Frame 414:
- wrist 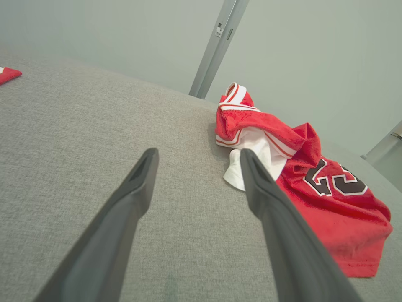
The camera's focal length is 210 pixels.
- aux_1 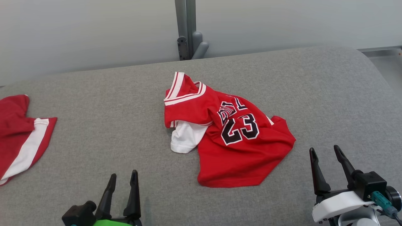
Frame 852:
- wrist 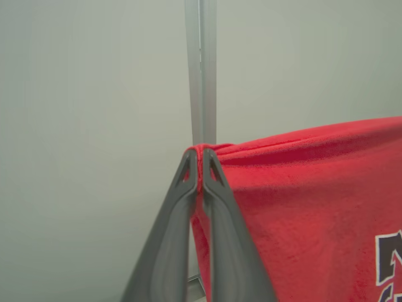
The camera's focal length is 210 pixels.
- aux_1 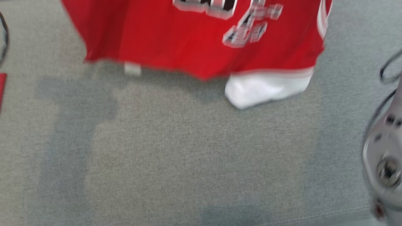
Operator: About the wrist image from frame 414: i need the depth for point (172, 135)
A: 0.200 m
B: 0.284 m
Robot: B
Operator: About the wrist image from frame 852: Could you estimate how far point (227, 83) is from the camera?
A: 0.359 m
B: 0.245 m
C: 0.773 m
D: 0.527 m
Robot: D
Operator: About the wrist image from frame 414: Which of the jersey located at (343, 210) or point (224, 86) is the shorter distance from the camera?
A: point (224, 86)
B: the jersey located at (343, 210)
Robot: B
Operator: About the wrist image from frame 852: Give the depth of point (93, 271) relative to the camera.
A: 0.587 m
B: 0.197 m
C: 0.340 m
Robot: A
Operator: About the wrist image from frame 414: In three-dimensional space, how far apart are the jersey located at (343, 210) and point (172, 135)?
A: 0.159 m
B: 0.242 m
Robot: B
